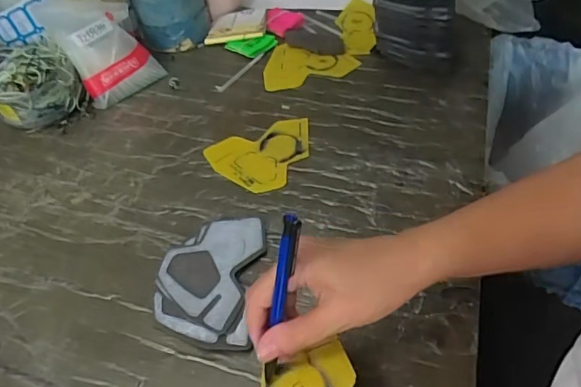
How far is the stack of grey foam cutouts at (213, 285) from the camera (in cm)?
48.0
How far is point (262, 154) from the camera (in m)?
0.591
